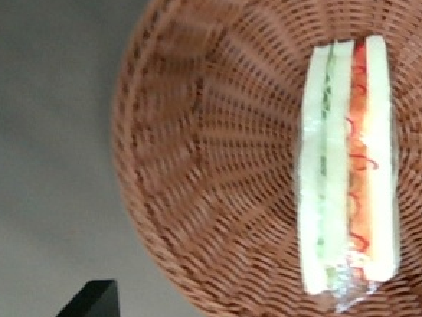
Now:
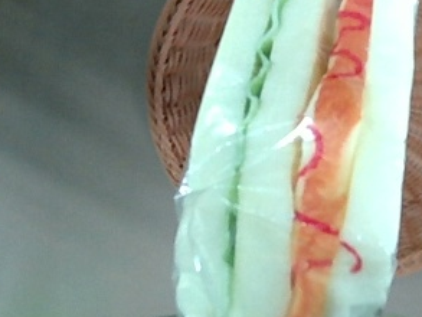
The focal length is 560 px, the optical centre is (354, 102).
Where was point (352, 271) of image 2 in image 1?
moved
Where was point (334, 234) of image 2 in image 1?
moved
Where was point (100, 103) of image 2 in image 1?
[50, 115]
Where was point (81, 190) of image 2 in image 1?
[13, 222]
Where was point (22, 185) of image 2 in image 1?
out of view
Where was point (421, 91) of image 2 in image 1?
out of view
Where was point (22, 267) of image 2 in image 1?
out of view
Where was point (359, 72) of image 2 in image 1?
moved
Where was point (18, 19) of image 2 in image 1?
out of view
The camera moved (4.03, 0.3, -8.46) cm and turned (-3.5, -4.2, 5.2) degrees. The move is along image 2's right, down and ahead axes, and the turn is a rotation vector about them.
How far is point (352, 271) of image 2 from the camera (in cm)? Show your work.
Same point in image 1: it moved, so can't triangulate
Estimated depth ≈ 10.7 cm
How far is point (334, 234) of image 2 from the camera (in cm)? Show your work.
Same point in image 1: it moved, so can't triangulate
Estimated depth ≈ 10.9 cm
